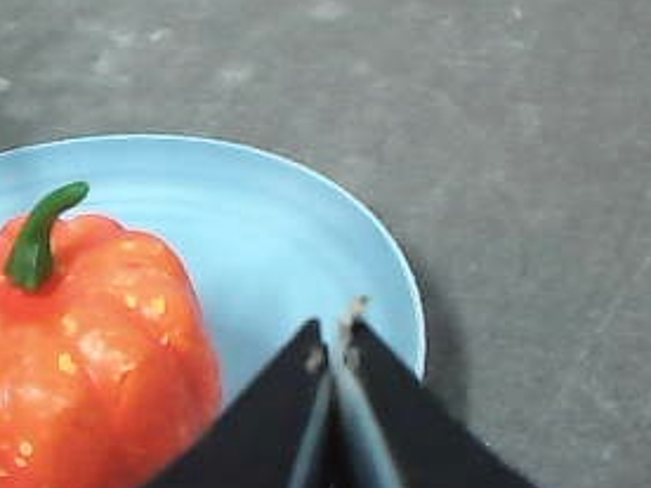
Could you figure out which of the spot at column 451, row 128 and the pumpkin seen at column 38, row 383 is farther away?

the spot at column 451, row 128

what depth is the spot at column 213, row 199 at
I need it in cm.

34.6 cm

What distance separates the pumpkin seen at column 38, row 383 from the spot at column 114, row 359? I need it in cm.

1.6 cm

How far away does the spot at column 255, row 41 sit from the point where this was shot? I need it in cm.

45.4 cm

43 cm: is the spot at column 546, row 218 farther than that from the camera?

no

